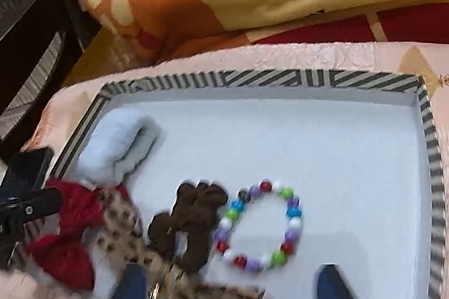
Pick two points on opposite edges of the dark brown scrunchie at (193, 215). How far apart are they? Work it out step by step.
Physical size ≈ 6.8 cm
Opposite edges: (166, 259), (219, 184)
Size in pixels = √((219 - 166)² + (259 - 184)²) = 92 px
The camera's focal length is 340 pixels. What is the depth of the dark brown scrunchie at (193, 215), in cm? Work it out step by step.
Depth = focal length × physical size / size in pixels = 340 × 6.8 / 92 = 25.1 cm
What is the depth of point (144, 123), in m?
0.311
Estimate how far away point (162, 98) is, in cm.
35.5
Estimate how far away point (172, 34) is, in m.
0.351
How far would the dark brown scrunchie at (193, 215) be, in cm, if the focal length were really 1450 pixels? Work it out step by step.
Depth = focal length × physical size / size in pixels = 1450 × 6.8 / 92 = 107.2 cm
